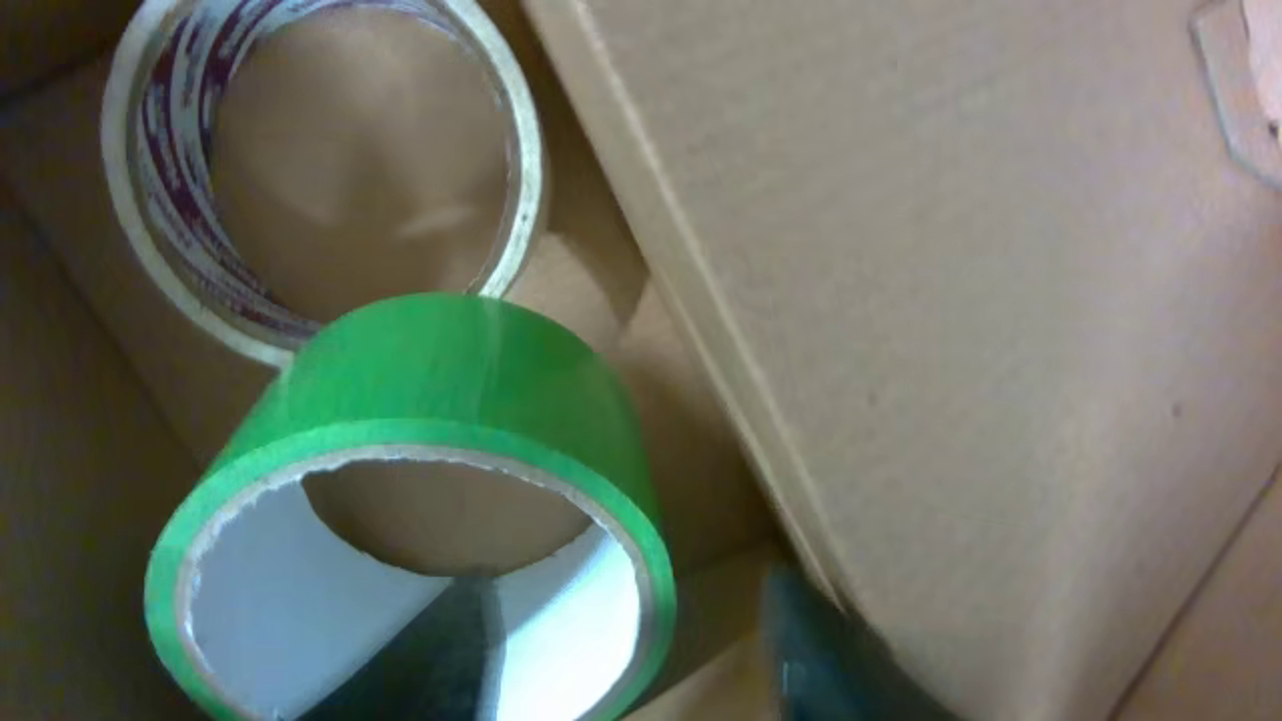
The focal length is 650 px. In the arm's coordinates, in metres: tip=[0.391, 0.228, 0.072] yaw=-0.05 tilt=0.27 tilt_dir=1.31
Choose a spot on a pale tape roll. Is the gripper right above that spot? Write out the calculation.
Pale tape roll: pixel (189, 39)
Going straight down, the gripper lands at: (619, 445)
Gap right in the picture ≈ -0.093 m
Gap up in the picture ≈ 0.095 m
Picture right, in the arm's axes = (cos(yaw), sin(yaw)) = (cos(-0.05), sin(-0.05)) = (0.999, -0.050)
Picture up, in the arm's axes = (-sin(yaw), cos(yaw)) = (0.050, 0.999)
Move = gap right × picture right + gap up × picture up = -0.093 × (0.999, -0.050) + 0.095 × (0.050, 0.999) = (-0.088, 0.100) m
New position = tip + move = (0.391, 0.228) + (-0.088, 0.100) = (0.303, 0.328) m
Distance to move = √((-0.088)² + 0.100²) = 0.133 m
Lined up (within 0.02 m)? 0.133 ≥ 0.02, so no
